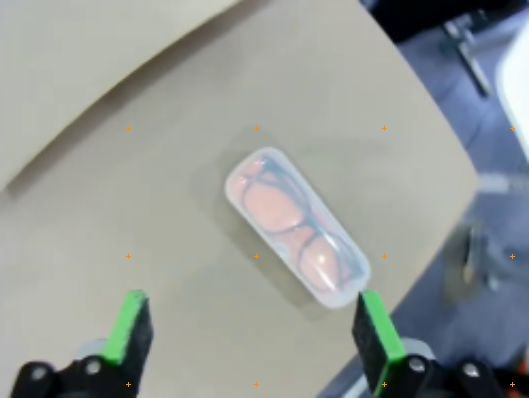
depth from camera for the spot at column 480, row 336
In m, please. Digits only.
1.722
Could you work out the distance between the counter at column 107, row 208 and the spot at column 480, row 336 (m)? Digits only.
2.125
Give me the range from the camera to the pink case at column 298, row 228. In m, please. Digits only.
0.334
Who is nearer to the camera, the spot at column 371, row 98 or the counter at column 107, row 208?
counter at column 107, row 208
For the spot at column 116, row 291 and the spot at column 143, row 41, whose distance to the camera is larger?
spot at column 116, row 291
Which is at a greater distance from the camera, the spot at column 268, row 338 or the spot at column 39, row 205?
spot at column 268, row 338
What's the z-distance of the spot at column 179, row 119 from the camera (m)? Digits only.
0.301
